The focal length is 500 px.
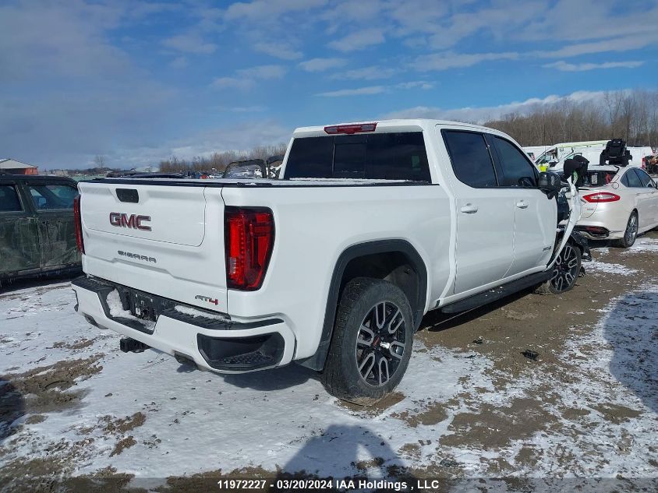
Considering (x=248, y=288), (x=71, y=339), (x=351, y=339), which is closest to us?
(x=248, y=288)

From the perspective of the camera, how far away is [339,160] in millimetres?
4813

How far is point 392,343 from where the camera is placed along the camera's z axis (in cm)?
367

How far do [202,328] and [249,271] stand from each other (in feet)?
1.38

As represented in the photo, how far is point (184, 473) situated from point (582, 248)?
5703mm

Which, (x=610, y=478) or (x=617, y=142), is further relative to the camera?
(x=617, y=142)

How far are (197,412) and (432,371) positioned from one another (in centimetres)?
192

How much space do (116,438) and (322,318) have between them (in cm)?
156

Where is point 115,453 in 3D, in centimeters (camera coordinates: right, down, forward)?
(-131, 127, 306)

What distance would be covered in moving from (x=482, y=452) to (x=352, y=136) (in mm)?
2927

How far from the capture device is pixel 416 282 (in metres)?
3.87

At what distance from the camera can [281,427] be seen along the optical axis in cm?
331

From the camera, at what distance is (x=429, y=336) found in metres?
5.06

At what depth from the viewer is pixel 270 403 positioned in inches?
145

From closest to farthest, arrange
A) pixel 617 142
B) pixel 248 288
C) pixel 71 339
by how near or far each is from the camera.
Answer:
pixel 248 288
pixel 71 339
pixel 617 142

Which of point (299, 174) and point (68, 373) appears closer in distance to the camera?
point (68, 373)

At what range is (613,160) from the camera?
13.8 meters

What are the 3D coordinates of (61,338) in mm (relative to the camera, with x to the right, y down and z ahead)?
(-2758, 947, 5127)

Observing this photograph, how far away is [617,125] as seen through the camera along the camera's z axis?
210 feet

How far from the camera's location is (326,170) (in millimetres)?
4945

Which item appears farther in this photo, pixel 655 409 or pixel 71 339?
pixel 71 339

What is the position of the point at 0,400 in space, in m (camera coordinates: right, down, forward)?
(-2.51, 1.18, 3.80)

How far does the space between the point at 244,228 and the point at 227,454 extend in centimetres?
142
